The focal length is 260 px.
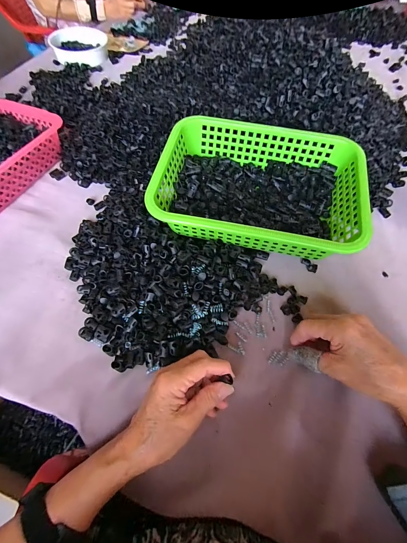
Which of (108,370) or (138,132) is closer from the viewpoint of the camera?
(108,370)

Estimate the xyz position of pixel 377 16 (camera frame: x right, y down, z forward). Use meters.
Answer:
(0.641, -0.940, 0.967)

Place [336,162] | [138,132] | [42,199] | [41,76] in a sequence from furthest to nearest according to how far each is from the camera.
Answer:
[41,76]
[138,132]
[42,199]
[336,162]

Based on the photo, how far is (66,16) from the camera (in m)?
1.047

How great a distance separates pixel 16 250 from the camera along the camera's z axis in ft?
1.356

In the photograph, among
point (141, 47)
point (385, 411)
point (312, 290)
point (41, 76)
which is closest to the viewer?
point (385, 411)

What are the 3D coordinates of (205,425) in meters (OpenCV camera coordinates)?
(0.002, 0.177, 0.302)

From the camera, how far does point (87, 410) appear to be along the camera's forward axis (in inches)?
12.17

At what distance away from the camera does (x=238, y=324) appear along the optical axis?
359mm

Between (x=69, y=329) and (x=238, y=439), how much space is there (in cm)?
25.5

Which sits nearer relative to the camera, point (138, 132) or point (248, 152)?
point (248, 152)

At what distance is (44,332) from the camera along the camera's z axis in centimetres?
35.7

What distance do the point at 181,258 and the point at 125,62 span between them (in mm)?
794

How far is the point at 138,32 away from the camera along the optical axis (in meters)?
0.946

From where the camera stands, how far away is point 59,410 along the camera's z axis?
12.09 inches

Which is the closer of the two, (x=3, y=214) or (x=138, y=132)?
(x=3, y=214)

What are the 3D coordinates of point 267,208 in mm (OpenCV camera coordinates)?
(106, -104, 434)

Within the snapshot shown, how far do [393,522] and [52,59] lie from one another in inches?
47.75

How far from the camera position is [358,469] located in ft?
0.883

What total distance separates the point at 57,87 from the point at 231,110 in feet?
1.633

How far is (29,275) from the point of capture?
39.1 centimetres

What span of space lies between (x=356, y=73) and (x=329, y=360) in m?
0.558

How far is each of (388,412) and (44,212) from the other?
1.922 feet
